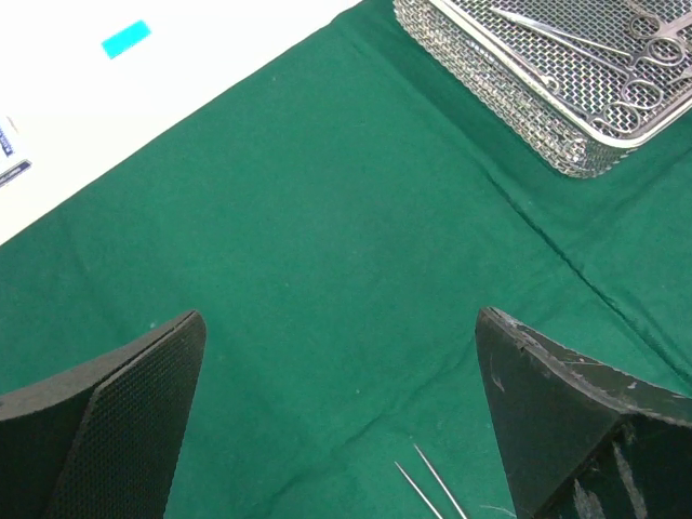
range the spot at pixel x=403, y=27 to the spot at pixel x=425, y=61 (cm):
3.5
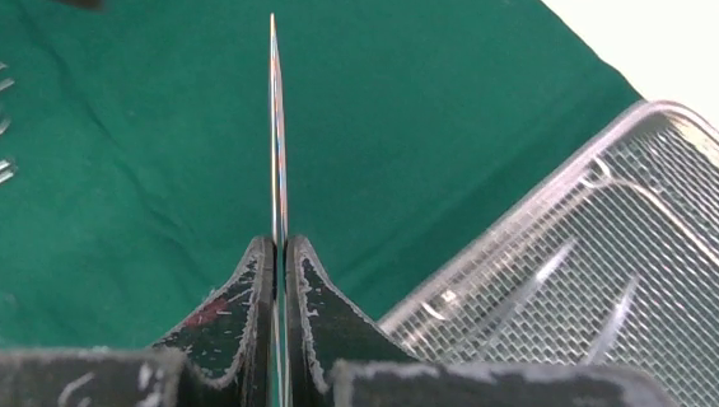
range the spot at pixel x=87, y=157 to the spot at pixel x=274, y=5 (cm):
17.7
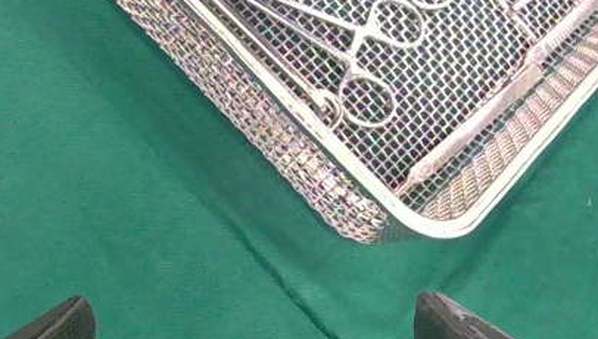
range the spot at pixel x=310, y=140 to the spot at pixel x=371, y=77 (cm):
9.2
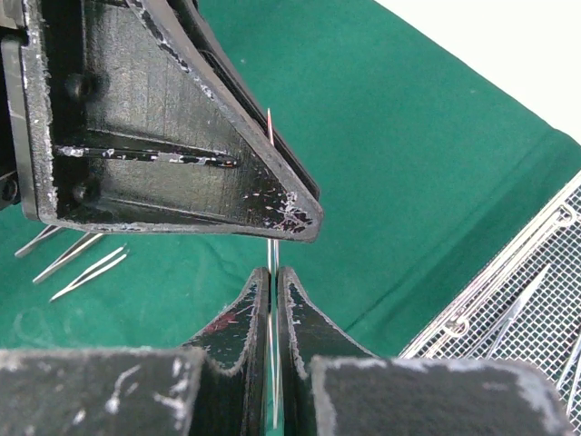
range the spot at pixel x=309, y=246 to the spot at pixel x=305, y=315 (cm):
27.6
